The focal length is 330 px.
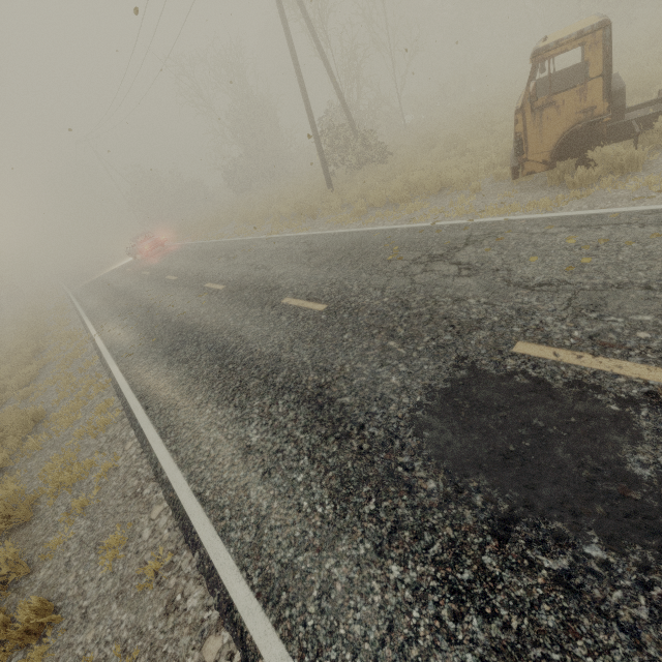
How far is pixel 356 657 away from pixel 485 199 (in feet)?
29.2

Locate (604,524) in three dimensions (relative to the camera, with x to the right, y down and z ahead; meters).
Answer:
(1.88, 1.33, 2.27)

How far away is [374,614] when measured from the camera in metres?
2.44

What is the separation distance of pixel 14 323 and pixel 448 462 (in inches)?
1186

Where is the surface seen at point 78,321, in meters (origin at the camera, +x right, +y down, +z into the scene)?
(-12.51, -0.49, 16.38)

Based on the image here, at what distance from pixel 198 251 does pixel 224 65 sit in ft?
61.5

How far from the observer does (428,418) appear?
3.50 m

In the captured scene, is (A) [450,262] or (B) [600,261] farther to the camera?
(A) [450,262]

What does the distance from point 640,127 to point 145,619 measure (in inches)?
443

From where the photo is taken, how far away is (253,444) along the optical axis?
4.33 metres

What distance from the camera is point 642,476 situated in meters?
2.39

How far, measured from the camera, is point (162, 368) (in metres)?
7.38

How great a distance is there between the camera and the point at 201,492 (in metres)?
4.10

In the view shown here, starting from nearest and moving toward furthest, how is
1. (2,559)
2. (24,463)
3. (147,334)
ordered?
(2,559) → (24,463) → (147,334)

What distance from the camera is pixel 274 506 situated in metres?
3.49

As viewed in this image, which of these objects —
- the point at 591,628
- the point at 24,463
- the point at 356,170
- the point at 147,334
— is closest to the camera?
the point at 591,628

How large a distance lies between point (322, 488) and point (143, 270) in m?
19.7

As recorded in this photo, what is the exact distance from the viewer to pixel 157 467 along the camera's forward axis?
4918mm

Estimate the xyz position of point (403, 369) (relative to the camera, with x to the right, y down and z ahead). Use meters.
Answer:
(0.93, 0.49, 4.21)

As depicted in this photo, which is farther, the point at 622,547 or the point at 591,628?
the point at 622,547

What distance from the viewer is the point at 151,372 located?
7488 mm

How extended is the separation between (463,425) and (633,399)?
4.55ft

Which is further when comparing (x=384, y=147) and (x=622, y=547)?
(x=384, y=147)
